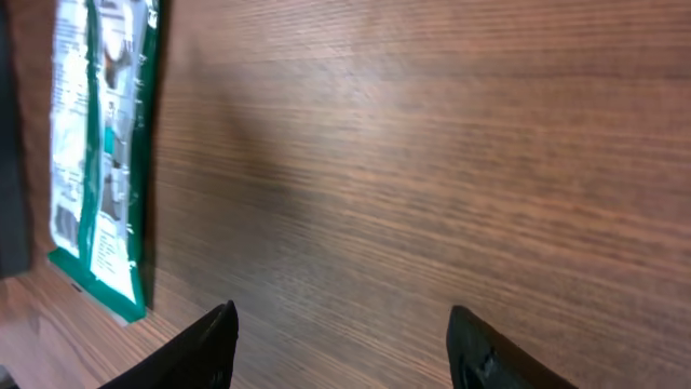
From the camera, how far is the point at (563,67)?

The point at (563,67) appears at a camera distance of 0.106 m.

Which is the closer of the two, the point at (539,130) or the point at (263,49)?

Between the point at (539,130) and the point at (263,49), the one closer to the camera is the point at (539,130).

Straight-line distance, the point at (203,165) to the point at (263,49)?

distance from the point at (203,165) to the point at (263,49) is roughly 0.079 m

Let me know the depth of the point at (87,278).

From the look of it, the point at (87,278) is 0.284 m from the camera.

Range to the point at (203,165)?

Relative to the camera, the point at (203,165) sits at a depth of 0.208 m.

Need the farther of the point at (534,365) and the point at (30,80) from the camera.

When the point at (534,365) and the point at (30,80) are compared by camera distance, the farther is the point at (30,80).

